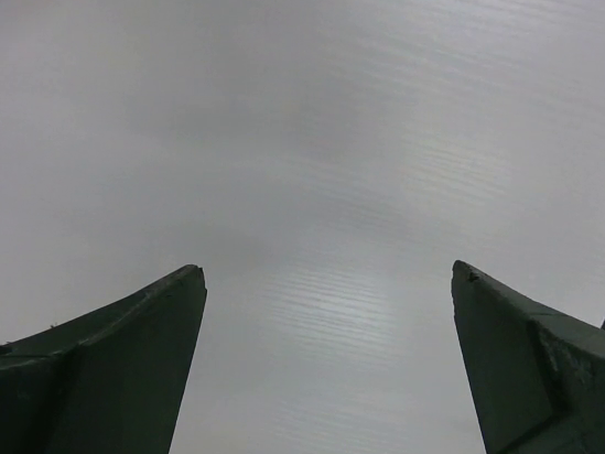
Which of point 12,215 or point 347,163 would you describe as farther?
point 12,215

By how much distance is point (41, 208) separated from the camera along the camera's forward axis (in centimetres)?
24.3

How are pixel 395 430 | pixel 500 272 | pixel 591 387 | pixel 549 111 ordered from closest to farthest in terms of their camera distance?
1. pixel 591 387
2. pixel 549 111
3. pixel 500 272
4. pixel 395 430

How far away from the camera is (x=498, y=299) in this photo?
0.345ft

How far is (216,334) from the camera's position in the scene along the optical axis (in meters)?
0.259

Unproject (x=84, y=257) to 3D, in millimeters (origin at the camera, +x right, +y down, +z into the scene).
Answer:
(-124, 17, 250)

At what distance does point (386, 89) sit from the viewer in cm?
21.3

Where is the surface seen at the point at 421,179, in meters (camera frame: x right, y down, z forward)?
(0.063, -0.025, 0.225)

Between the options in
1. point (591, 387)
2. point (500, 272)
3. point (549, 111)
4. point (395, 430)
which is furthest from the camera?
point (395, 430)

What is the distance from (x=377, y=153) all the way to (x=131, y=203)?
13.5cm

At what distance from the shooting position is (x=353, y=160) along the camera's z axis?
224mm

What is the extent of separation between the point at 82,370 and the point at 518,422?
0.297ft

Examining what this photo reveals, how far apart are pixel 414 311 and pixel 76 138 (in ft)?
0.683

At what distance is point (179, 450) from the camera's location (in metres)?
0.286

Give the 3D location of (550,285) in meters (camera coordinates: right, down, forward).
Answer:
(0.142, 0.034, 0.238)

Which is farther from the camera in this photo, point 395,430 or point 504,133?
point 395,430

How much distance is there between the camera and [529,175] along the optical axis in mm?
221

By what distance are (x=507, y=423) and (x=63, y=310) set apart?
0.817ft

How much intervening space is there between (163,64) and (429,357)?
0.220m

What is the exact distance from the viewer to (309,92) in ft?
0.708

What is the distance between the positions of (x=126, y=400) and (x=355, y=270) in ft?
0.533

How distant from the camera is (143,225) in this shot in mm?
242

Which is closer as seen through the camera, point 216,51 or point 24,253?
point 216,51
